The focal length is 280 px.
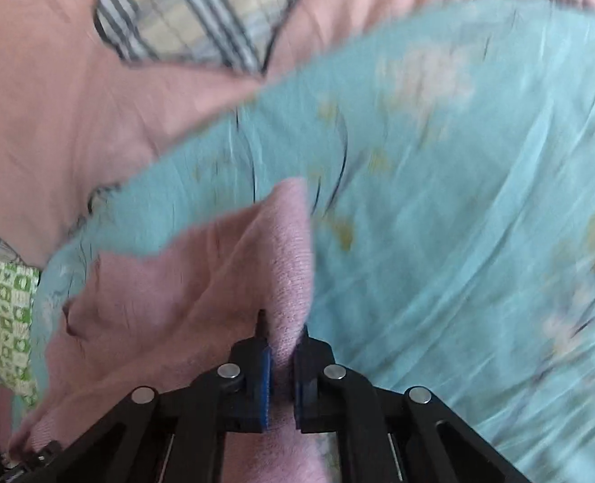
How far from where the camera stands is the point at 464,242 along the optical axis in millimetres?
130

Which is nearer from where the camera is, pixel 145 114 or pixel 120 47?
pixel 120 47

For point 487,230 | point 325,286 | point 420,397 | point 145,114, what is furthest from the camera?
point 145,114

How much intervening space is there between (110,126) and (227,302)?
0.787 feet

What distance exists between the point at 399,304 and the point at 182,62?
0.264m

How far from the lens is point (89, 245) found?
30.3cm

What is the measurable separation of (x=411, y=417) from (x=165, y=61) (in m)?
0.296

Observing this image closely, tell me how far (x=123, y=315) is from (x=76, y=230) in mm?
265

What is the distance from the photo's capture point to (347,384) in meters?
0.073

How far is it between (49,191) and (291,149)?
32.8 centimetres

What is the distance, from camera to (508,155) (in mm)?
124

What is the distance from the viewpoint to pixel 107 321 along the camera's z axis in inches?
7.55

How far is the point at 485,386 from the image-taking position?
0.103 m

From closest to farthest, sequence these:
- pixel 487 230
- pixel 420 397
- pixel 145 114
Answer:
1. pixel 420 397
2. pixel 487 230
3. pixel 145 114

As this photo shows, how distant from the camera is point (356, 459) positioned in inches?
1.85

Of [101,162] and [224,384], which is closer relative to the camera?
[224,384]

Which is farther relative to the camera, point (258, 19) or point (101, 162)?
point (101, 162)

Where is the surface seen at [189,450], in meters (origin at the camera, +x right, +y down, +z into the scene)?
(-0.024, 0.048, 0.047)

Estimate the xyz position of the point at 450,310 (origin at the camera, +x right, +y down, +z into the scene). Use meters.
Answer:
(0.080, 0.035, 0.126)

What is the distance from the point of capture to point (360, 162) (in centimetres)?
17.2

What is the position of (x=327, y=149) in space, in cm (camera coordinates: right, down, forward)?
(2.1, -6.4, 18.6)

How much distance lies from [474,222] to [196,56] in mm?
258

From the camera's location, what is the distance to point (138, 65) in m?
0.189
